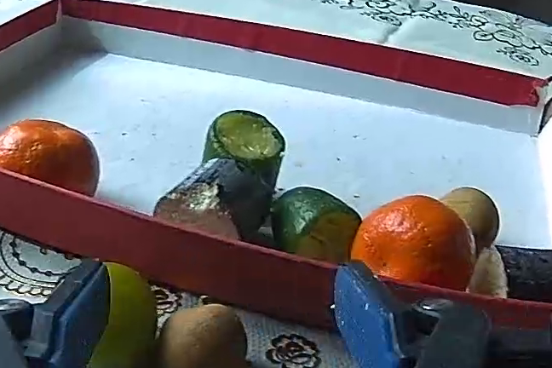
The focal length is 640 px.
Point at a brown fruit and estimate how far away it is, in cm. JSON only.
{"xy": [202, 343], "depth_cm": 17.4}
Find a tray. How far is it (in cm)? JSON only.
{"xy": [377, 124], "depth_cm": 33.7}
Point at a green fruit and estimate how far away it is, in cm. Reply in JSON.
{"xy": [131, 324], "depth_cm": 17.9}
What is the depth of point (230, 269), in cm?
20.3
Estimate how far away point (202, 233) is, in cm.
20.0
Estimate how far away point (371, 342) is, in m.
0.096
